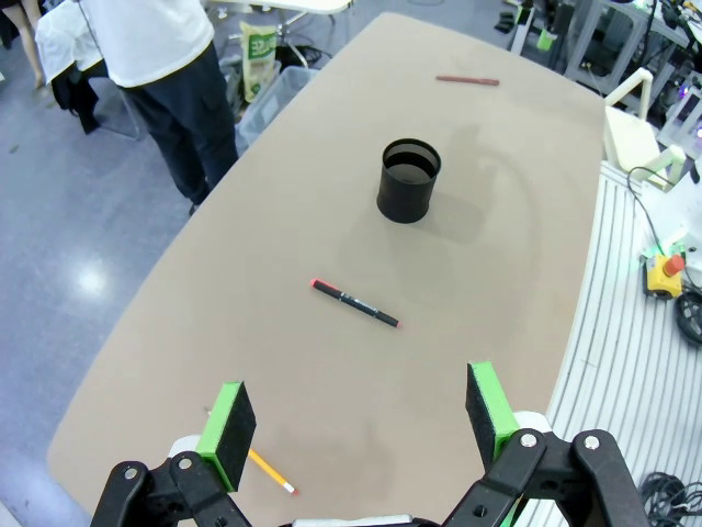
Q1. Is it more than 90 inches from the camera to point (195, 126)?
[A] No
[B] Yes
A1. A

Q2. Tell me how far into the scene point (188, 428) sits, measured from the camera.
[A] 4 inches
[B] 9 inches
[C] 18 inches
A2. C

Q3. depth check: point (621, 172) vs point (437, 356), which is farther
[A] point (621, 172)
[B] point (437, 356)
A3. A

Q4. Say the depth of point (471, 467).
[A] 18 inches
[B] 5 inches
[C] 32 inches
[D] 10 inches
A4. A

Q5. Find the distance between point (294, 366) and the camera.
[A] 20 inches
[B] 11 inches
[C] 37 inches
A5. A

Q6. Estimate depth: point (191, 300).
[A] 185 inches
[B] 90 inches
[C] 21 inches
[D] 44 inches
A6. C

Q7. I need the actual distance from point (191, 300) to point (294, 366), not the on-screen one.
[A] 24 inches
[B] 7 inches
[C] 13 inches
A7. B

